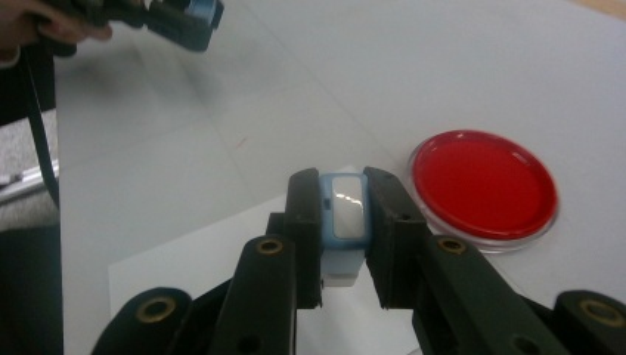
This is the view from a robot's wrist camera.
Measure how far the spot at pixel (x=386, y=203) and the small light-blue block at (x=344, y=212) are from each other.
roughly 1.3 cm

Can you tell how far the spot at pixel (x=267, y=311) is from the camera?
roughly 5.2 cm

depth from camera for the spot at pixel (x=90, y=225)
roughly 18.7 cm

